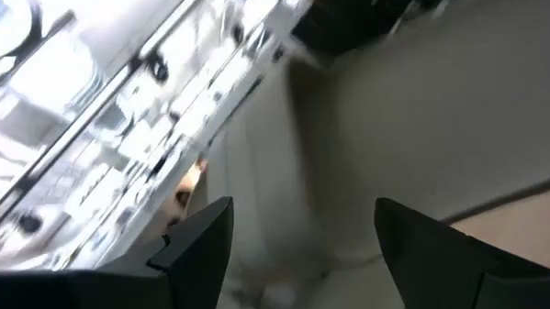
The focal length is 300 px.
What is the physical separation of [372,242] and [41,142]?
2902 millimetres

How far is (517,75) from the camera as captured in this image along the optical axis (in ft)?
0.325

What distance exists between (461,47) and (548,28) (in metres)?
0.025

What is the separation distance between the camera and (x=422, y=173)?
0.355 feet

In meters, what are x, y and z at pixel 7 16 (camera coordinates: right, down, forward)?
(-1.411, -0.727, 1.579)

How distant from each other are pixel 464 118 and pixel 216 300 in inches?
4.05

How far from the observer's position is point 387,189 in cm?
11.4

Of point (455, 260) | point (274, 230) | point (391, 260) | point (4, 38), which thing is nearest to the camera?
point (455, 260)

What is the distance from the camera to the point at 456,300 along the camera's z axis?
0.208ft

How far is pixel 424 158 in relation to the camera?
0.357 feet

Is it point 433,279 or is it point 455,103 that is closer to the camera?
point 433,279

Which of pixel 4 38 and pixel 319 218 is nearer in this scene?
pixel 319 218

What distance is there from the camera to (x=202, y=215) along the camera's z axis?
0.086 m

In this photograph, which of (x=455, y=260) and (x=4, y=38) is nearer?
(x=455, y=260)

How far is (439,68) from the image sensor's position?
4.52 inches

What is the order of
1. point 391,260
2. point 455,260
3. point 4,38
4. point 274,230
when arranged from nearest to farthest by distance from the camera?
point 455,260
point 391,260
point 274,230
point 4,38

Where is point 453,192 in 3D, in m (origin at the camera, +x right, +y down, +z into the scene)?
(0.062, 0.013, 0.102)

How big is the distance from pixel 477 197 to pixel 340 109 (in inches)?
2.36

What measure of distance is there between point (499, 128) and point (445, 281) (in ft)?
0.201

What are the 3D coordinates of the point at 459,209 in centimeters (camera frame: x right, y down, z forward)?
(6.4, 1.9, 10.1)

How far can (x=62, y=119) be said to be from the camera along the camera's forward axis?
2388 mm

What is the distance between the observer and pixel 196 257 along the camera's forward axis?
69 mm
